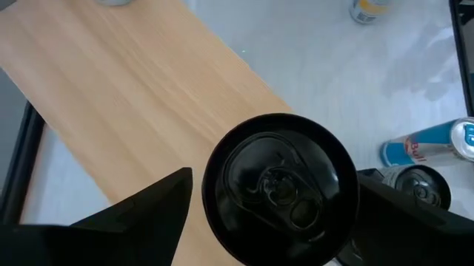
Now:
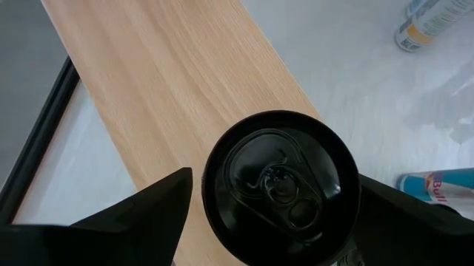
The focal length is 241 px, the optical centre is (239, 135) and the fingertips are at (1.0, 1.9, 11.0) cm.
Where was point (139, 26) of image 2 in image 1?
[90, 51]
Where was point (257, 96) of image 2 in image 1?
[223, 99]
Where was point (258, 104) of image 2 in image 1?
[225, 107]
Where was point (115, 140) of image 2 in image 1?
[88, 169]
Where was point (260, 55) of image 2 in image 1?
[218, 58]
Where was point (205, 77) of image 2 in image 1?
[167, 90]
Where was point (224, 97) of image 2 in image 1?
[190, 106]
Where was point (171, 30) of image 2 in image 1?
[124, 49]
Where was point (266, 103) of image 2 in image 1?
[233, 105]
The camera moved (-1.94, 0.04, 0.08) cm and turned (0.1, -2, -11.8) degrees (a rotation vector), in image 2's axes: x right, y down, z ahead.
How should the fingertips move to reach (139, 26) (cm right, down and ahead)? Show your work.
Match in image 1: (90, 51)
Lens distortion: small
Without the rotation = (90, 51) rotated by (-0.1, 2, 11.8) degrees = (121, 26)
Parallax in x = 121 - 139 = -18 px
Pixels from centre = 121 - 239 = -118 px
Depth = (focal length * move right - pixels from centre * move ahead) / parallax = (241 * (-1.94) - (-118) * 0.08) / (-18) = (-467.54 - (-9.44)) / (-18) = -458.1 / (-18) = 25.5 cm
Right of the camera ≈ -10.7 cm
Down from the camera ≈ -11.8 cm
Offset = (right, down, depth) - fingertips = (-10.7, -11.8, 25.5) - (1.0, 1.9, 11.0) = (-11.7, -13.7, 14.5) cm
If I closed now, would that point be between the fingertips? no
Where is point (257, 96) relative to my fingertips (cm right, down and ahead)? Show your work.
Match in image 1: (223, 99)
Lens distortion: small
Without the rotation = (223, 99) rotated by (-0.1, 2, 11.8) degrees = (239, 98)
Parallax in x = 239 - 257 = -18 px
Pixels from centre = 239 - 239 = 0 px
Depth = (focal length * move right - pixels from centre * move ahead) / parallax = (241 * (-1.94) - 0 * 0.08) / (-18) = (-467.54 - 0) / (-18) = -467.54 / (-18) = 26.0 cm
Right of the camera = (x - centre x) * depth / focal length = (257 - 239) * 26.0 / 241 = 1.9 cm
Down from the camera = (y - centre y) * depth / focal length = (96 - 135) * 26.0 / 241 = -4.2 cm
Offset = (right, down, depth) - fingertips = (1.9, -4.2, 26.0) - (1.0, 1.9, 11.0) = (0.9, -6.1, 15.0) cm
If I closed now, would that point be between the fingertips? no
